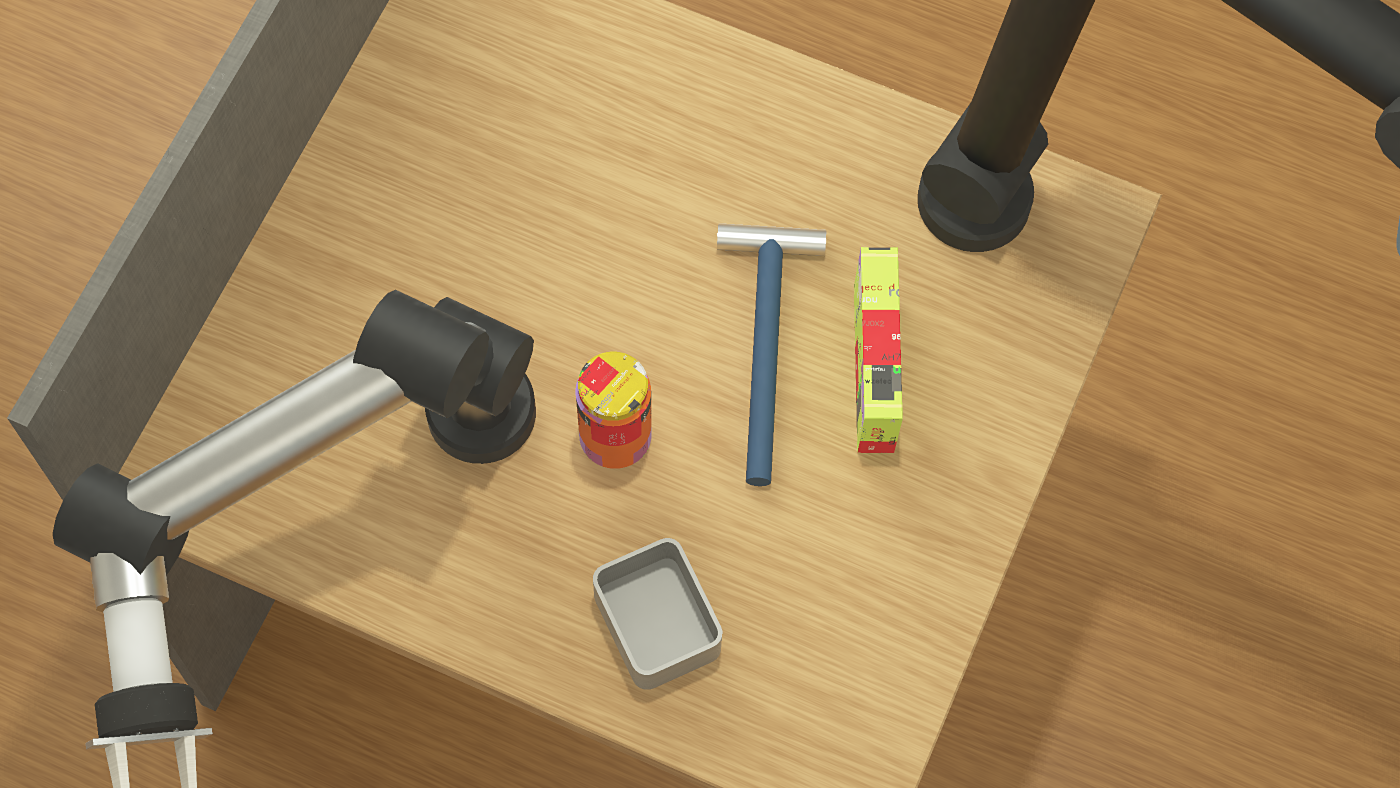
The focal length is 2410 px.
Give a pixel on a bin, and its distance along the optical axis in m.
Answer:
[657,613], 2.315 m

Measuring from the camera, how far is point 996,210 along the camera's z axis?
7.772ft

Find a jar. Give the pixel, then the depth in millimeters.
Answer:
(614,410), 2247 millimeters

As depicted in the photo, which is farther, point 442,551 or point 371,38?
point 371,38

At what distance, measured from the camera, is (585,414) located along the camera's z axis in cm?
226.6

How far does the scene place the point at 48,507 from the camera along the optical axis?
10.188 ft

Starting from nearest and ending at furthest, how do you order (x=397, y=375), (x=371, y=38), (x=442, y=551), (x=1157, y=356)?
1. (x=397, y=375)
2. (x=442, y=551)
3. (x=371, y=38)
4. (x=1157, y=356)

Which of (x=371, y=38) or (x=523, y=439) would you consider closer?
(x=523, y=439)

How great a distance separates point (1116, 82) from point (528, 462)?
52.84 inches

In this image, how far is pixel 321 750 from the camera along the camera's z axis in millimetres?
2990

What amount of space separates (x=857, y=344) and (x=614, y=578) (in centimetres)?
33.8

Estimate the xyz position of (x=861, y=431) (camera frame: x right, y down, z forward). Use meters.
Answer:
(0.156, 0.036, 2.334)

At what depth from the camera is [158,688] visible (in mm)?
2055

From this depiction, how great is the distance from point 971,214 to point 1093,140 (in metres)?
0.98

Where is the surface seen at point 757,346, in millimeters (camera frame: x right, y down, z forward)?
(57, -47, 2402)

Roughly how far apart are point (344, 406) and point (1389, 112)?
35.25 inches

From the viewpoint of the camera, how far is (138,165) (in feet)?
10.81

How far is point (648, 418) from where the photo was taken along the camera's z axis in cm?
230.5

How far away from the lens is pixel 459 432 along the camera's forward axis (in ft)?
7.70
